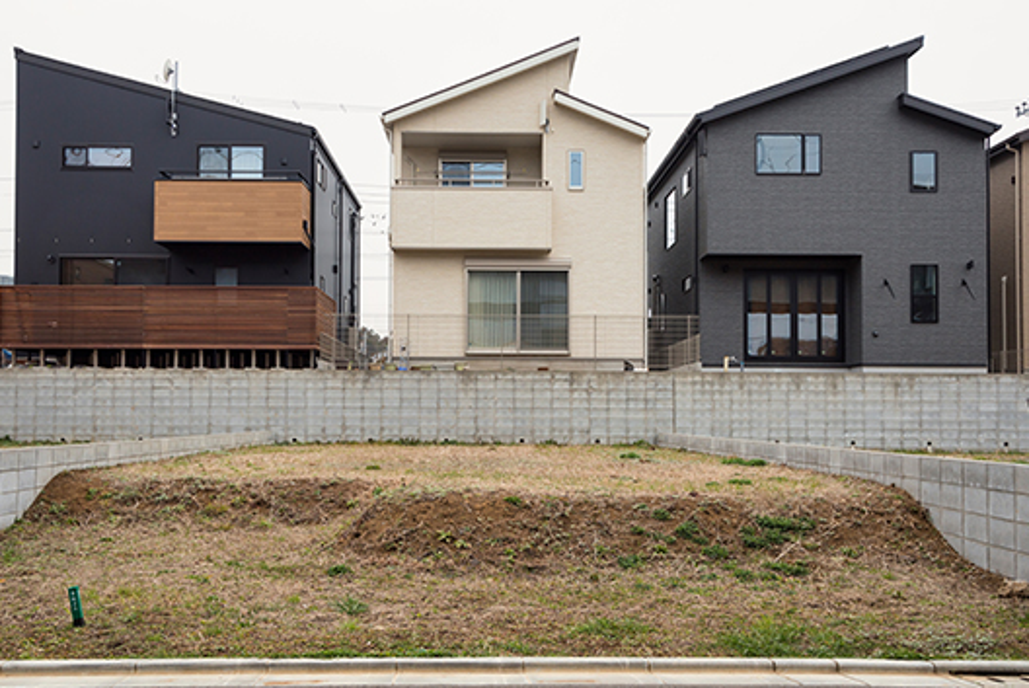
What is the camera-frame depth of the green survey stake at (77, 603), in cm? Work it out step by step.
Opposite edges: (72, 585), (79, 627)
Physical size across the view ≈ 27.8 cm
Apparent size = √((79 - 72)² + (627 - 585)²) = 43 px
Focal length ≈ 790 px
Depth = focal length × physical size / apparent size = 790 × 27.8 / 43 = 510.7 cm
